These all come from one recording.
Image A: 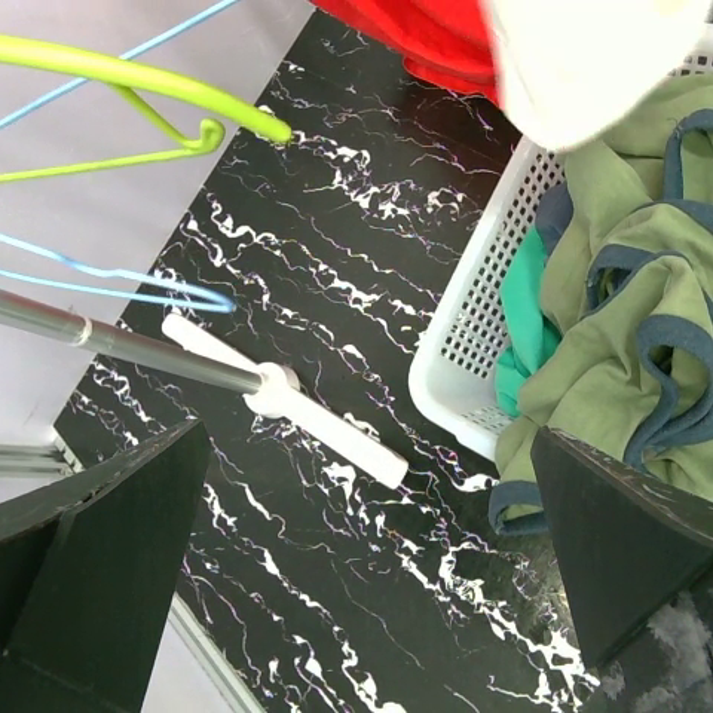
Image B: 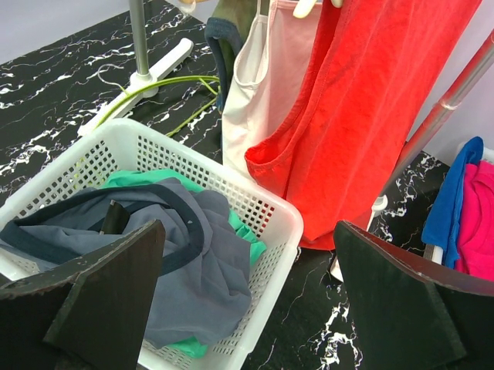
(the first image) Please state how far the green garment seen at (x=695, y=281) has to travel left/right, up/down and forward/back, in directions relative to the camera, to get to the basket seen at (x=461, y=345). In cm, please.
left by 9.7 cm, down by 2.8 cm, forward by 18.7 cm
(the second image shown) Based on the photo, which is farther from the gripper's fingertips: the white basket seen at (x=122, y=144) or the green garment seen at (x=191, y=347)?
the white basket
